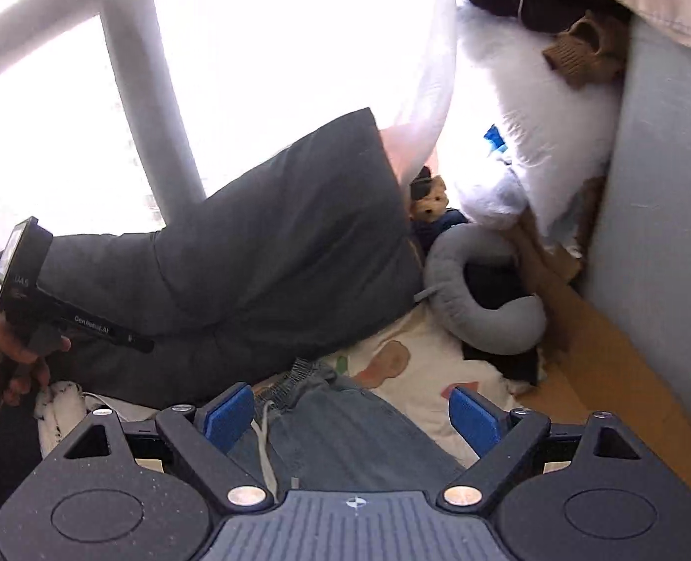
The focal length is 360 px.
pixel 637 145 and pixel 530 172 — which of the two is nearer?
pixel 637 145

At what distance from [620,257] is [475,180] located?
0.363m

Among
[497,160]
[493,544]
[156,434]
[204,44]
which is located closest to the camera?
[493,544]

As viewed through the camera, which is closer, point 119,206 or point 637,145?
point 637,145

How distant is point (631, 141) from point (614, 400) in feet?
1.692

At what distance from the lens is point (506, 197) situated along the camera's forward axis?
27.94 inches

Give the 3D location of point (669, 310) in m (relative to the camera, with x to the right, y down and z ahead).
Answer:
(0.568, 0.045, 0.457)

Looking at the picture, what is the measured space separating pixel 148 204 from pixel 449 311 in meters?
0.672

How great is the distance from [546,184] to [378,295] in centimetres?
41.7

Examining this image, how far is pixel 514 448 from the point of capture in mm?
66

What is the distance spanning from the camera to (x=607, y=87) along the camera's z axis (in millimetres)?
482

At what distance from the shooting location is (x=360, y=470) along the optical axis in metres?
0.617

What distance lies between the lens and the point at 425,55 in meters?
0.644

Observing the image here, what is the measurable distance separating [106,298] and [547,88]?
93.9cm

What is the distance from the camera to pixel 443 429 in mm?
659

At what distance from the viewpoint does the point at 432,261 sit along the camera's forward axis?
0.783 metres

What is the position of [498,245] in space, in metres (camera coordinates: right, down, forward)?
(0.351, -0.083, 0.795)

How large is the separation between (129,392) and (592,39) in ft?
3.826

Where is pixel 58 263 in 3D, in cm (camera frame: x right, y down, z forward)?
(-56.2, -4.1, 55.8)

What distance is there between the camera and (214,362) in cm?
74.8

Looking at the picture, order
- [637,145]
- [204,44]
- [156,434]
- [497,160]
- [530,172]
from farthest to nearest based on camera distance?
1. [497,160]
2. [530,172]
3. [204,44]
4. [637,145]
5. [156,434]

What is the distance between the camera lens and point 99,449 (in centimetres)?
6.8
